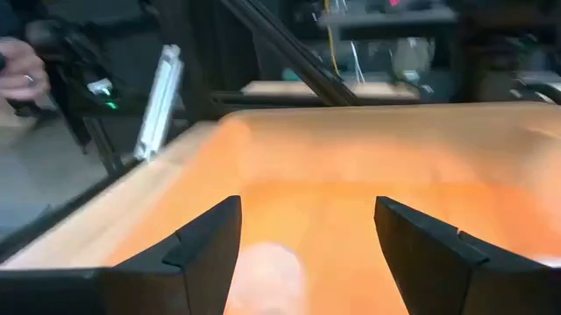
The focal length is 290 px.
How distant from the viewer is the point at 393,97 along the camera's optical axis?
14.09 inches

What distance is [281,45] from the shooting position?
32.3 centimetres

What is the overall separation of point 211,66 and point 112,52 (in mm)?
260

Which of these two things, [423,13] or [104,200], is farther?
[423,13]

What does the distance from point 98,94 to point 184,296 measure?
57.1 cm

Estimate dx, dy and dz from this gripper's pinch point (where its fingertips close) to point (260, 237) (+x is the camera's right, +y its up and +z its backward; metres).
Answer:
(-0.028, -0.040, -0.097)

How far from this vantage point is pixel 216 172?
215mm

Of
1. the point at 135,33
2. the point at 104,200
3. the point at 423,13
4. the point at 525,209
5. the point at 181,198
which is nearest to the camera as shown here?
the point at 181,198

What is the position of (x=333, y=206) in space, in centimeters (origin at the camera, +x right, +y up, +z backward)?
(3.9, -3.9, -22.5)

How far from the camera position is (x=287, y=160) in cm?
27.1

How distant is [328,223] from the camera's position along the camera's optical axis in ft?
0.692

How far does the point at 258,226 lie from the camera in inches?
8.51

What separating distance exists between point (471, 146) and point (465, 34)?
0.378ft

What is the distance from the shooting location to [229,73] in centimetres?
45.6

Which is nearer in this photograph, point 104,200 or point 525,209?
point 525,209

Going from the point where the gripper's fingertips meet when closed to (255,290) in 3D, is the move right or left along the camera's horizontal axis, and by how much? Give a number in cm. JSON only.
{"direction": "left", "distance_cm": 2.8}

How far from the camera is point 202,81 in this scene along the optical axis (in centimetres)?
39.6

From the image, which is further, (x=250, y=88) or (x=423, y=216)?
(x=250, y=88)

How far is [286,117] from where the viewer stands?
25.5cm

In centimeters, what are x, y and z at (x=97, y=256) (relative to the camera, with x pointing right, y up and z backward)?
(-13.8, -7.3, -20.6)

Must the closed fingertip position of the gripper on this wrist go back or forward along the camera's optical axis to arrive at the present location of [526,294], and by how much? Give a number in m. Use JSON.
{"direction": "back", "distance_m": 0.063}

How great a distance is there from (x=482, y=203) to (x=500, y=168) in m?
0.039

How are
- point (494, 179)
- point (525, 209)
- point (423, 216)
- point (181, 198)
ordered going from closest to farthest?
1. point (423, 216)
2. point (181, 198)
3. point (525, 209)
4. point (494, 179)

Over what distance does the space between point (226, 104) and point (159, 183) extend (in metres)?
0.171

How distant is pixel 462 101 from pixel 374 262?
0.685 ft

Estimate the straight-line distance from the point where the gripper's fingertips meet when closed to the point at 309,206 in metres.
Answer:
0.122

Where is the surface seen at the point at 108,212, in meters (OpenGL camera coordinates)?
(-0.159, -0.049, -0.252)
